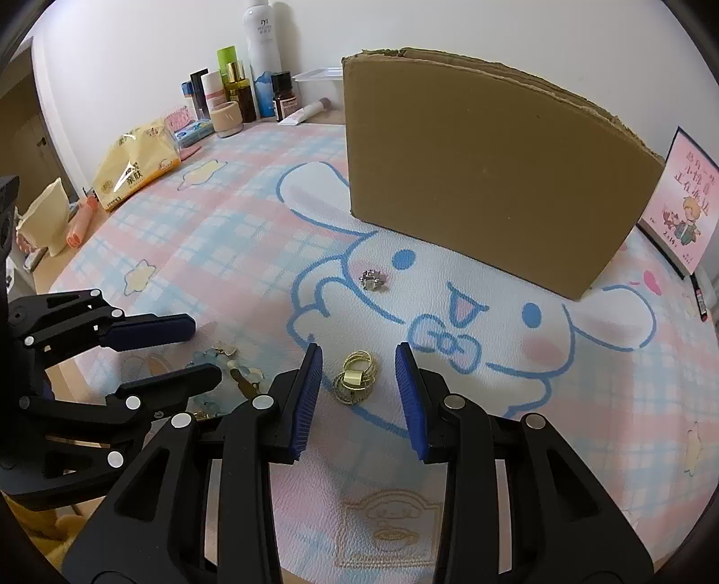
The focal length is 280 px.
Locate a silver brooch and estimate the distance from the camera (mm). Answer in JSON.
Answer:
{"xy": [373, 280], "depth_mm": 165}

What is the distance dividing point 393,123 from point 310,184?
0.402 ft

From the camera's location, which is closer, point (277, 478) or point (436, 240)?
point (277, 478)

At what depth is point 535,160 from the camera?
0.10m

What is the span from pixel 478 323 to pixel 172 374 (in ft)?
0.52

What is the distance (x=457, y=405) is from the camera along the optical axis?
0.07 meters

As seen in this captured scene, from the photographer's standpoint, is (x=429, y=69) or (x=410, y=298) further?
(x=410, y=298)

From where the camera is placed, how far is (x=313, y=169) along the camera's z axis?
0.25 meters

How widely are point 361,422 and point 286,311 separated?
75mm

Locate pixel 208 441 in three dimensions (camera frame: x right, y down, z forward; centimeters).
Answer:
(-4.5, 4.7, 6.3)

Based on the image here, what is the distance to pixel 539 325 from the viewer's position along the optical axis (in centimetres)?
14.1

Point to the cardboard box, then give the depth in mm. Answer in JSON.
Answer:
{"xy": [485, 166], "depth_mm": 120}

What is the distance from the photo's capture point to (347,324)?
5.82 inches

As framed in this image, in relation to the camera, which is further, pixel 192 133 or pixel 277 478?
pixel 192 133

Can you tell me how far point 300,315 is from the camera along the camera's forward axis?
0.15 m

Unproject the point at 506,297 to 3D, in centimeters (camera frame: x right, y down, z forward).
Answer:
(9.1, 0.8, 15.4)

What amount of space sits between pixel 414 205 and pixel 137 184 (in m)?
0.35

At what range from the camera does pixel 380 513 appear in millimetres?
87

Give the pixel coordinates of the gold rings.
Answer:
(355, 380)

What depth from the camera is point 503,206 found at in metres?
0.13
